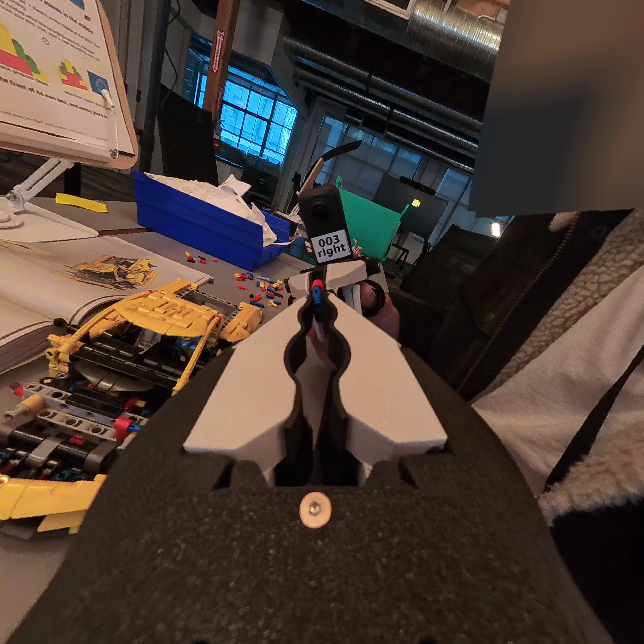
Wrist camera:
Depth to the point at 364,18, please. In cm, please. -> 276.6cm.
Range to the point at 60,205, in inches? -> 20.2in.
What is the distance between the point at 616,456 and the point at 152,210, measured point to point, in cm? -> 72.8cm.
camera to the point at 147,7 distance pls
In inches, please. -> 143.1in.
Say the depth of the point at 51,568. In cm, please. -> 12.8cm.
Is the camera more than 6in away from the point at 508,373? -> Yes.
